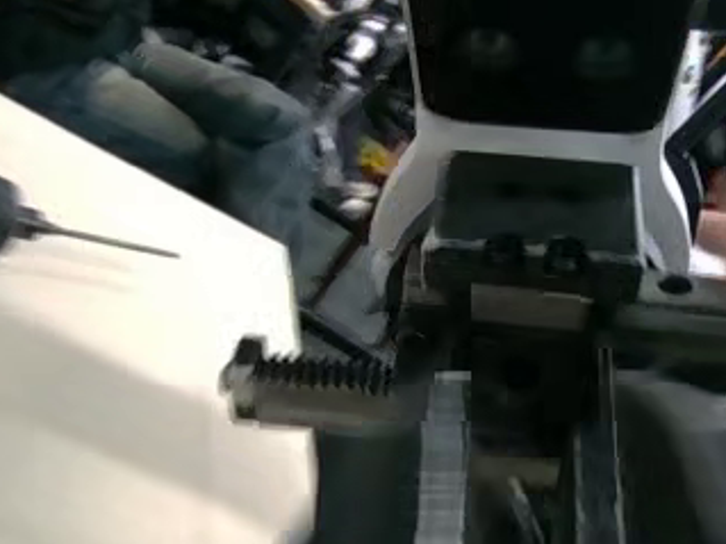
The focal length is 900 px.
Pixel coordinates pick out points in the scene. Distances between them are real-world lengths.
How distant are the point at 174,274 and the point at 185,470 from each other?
0.168 m

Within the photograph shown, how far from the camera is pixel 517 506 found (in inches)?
4.17

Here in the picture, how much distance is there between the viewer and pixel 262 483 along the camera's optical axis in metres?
0.402

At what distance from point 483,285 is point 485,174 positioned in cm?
2.9

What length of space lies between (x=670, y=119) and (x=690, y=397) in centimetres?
8.1

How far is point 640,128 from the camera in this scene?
15.1cm

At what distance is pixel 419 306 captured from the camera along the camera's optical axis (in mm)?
137

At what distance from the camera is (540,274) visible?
132 millimetres

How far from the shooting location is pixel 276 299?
57.5 cm

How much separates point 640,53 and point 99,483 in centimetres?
28.0

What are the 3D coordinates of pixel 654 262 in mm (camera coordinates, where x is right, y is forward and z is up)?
(55, 166, 2)

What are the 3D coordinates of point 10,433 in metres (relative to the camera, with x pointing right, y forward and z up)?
(-0.131, 0.348, -0.060)

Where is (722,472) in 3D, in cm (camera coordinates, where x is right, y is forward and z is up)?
(2.9, 7.0, -1.6)

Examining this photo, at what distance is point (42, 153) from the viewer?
0.567m

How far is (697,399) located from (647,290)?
5.8cm

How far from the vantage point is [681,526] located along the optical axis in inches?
2.69

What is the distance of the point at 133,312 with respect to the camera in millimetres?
466
